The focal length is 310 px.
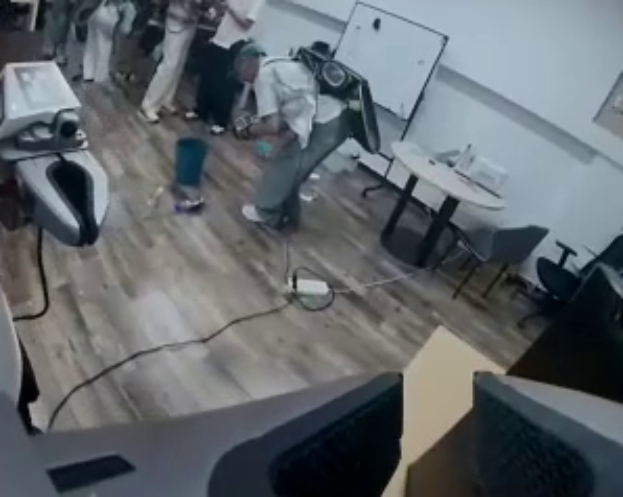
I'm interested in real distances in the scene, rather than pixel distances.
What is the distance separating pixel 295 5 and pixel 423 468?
4.748 meters

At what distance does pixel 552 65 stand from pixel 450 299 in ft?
7.235

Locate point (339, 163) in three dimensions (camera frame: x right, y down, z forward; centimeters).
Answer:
(27.9, -92.7, 346.0)

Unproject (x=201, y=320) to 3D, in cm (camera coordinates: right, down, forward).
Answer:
(-52.5, 33.6, 157.2)

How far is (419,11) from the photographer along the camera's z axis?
8.476 feet

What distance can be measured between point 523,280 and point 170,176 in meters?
3.153

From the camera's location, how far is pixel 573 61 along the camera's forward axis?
5.604 feet

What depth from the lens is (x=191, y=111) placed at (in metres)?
3.430

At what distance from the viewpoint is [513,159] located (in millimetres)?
2362

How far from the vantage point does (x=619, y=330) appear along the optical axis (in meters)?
0.161

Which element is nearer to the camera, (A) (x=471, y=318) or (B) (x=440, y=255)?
(A) (x=471, y=318)

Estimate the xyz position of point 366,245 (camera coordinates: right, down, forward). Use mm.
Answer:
(420, -21, 2459)

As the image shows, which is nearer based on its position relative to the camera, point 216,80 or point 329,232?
point 329,232

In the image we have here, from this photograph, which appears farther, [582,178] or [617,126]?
[582,178]

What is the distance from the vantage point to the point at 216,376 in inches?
53.98

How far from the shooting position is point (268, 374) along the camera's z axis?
143.2cm

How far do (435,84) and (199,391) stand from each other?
3.063 meters

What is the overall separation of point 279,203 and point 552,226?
2.332 m

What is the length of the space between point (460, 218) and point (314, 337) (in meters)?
2.053

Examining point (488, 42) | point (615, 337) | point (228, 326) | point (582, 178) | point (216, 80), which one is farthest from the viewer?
point (216, 80)

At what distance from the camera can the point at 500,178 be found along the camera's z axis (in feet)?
6.461

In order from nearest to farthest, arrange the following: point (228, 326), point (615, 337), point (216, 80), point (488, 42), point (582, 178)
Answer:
point (615, 337), point (228, 326), point (582, 178), point (488, 42), point (216, 80)

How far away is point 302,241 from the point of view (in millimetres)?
2276
